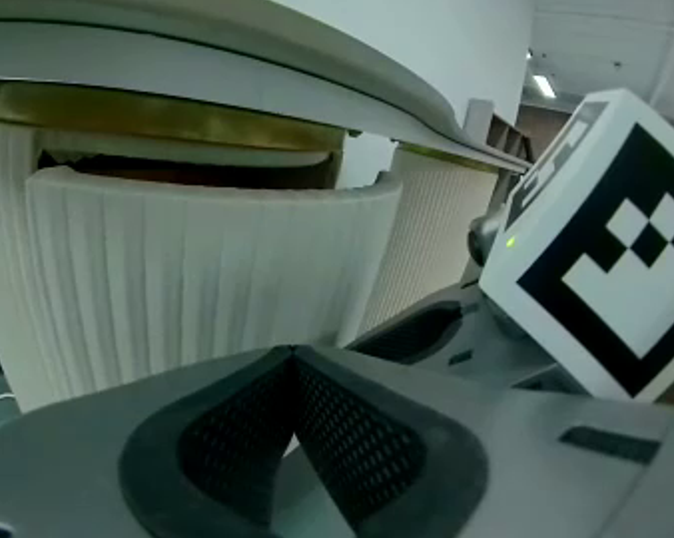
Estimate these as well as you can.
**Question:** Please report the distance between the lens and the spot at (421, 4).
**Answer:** 84.2cm.

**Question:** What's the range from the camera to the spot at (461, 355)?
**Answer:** 12.3cm.

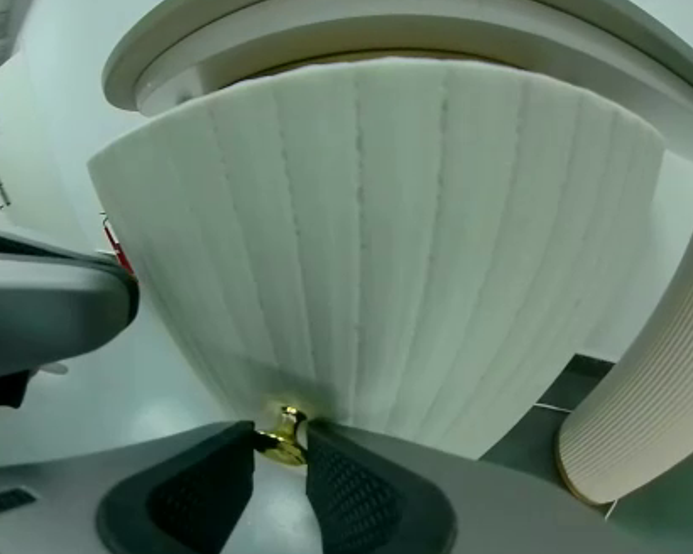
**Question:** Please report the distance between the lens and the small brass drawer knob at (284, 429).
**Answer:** 9.6cm.

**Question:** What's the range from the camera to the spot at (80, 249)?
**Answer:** 162.7cm.

